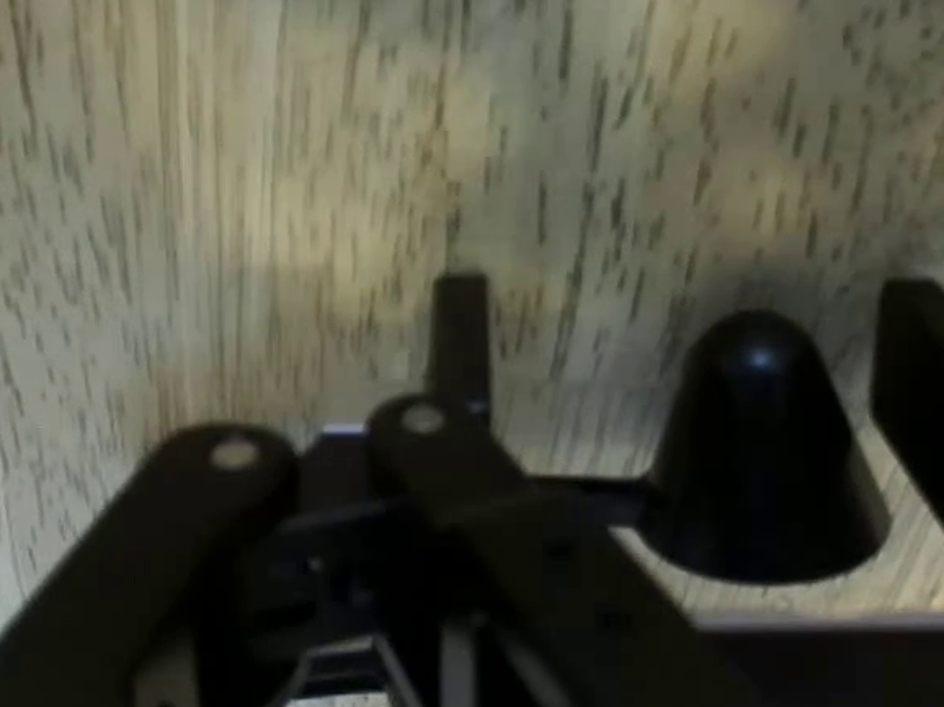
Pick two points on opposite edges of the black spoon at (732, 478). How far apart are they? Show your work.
Physical size ≈ 3.0 cm
Edge pixels: (671, 407), (820, 580)
Size in the image = sqrt((820 - 671)^2 + (580 - 407)^2) = 228 px
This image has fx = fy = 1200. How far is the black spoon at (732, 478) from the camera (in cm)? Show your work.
Depth = focal length * physical size / size in the image = 1200 * 3.0 / 228 = 15.8 cm
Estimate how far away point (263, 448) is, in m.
0.116
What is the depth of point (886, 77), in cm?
14.7
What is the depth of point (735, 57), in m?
0.145
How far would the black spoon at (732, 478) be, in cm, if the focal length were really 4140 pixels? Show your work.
Depth = focal length * physical size / size in the image = 4140 * 3.0 / 228 = 54.5 cm
